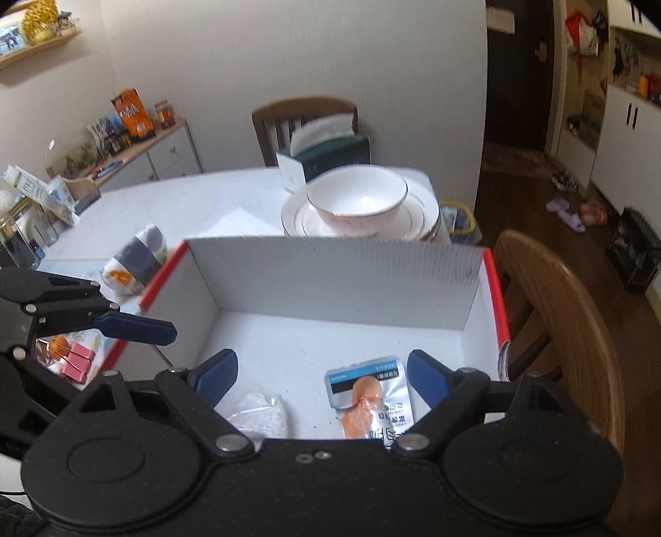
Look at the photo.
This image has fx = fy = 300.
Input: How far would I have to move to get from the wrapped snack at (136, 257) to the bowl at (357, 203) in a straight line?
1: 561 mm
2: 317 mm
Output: 2
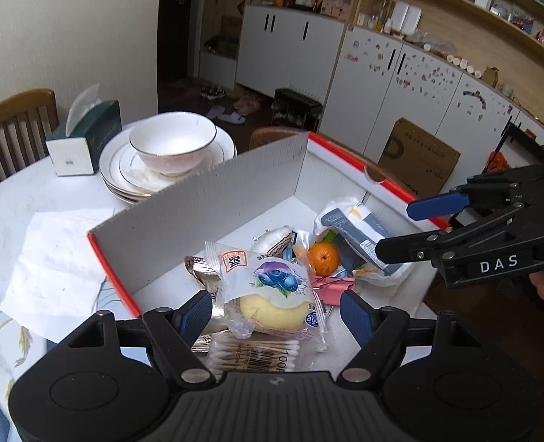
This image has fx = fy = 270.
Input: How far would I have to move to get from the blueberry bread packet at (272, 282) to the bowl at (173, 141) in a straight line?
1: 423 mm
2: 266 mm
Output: 2
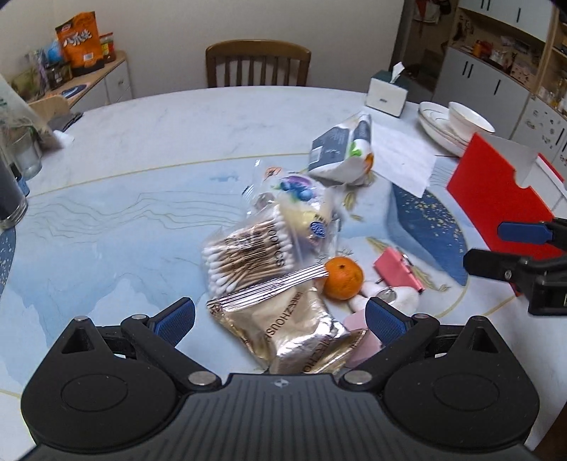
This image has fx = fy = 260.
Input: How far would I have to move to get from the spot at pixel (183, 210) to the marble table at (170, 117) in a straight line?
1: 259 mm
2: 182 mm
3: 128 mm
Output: 1
